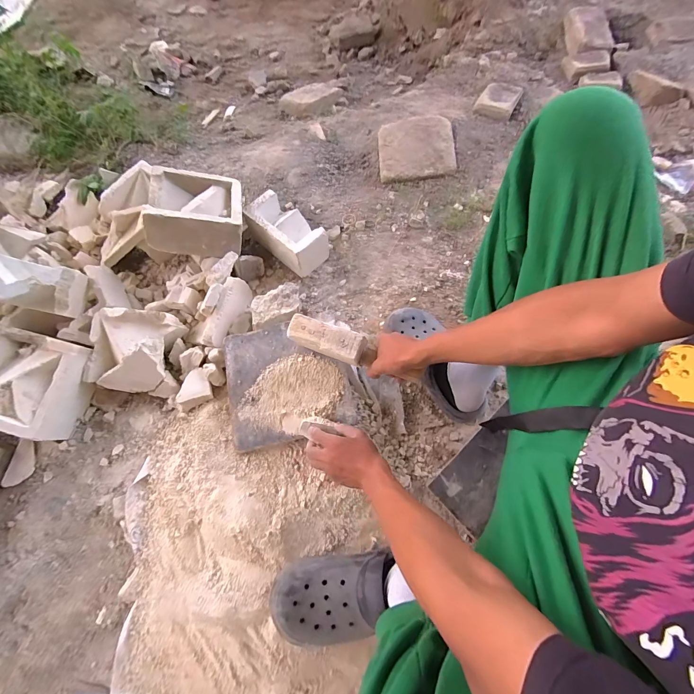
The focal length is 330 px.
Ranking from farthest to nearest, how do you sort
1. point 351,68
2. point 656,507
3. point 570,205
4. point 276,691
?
point 351,68 → point 276,691 → point 570,205 → point 656,507

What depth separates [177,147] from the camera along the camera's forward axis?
1.02 metres

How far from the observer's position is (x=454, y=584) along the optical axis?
262 mm

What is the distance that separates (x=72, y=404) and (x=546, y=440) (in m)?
0.85

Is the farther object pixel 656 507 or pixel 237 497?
pixel 237 497

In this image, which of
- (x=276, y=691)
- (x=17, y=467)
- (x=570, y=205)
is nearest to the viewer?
(x=570, y=205)

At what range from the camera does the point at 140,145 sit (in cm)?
100.5

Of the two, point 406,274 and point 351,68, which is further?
point 351,68

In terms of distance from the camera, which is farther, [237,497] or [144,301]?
[144,301]

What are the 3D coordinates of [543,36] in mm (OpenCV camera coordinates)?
(660, -1043, 1101)

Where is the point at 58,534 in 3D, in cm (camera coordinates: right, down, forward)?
(-56.6, 36.8, 64.3)

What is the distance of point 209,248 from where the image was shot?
2.505ft

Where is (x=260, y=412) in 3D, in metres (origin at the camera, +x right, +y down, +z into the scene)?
(-0.170, 0.128, 0.641)

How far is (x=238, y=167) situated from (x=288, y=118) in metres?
0.47

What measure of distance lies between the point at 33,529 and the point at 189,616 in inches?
15.65

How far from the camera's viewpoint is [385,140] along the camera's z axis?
0.91 metres

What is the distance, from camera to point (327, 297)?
814 millimetres

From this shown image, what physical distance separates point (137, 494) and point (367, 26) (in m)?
1.97

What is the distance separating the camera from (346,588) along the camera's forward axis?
19.20 inches

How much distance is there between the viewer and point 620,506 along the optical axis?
0.846ft

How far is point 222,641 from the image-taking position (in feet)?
1.67

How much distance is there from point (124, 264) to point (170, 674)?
2.899ft

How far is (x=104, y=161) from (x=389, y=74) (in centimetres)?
114.4
